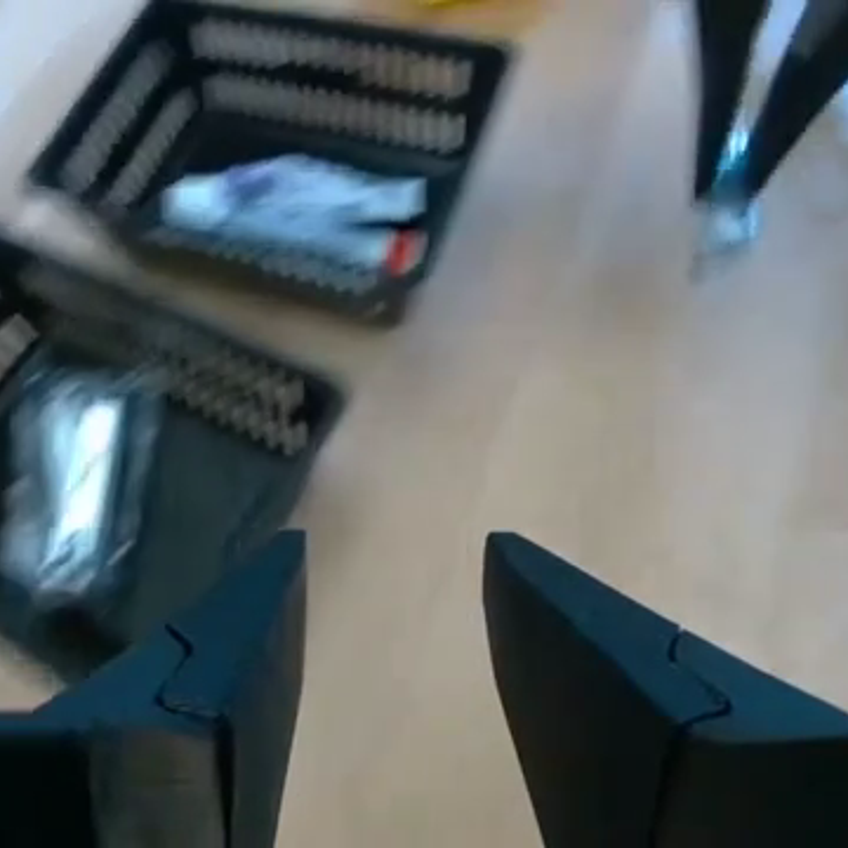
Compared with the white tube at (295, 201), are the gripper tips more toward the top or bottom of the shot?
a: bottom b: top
a
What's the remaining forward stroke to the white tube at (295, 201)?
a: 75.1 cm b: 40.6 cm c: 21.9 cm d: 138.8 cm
c
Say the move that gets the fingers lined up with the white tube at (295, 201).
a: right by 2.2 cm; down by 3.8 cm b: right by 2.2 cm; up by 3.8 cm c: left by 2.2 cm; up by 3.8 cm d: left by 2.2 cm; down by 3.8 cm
c
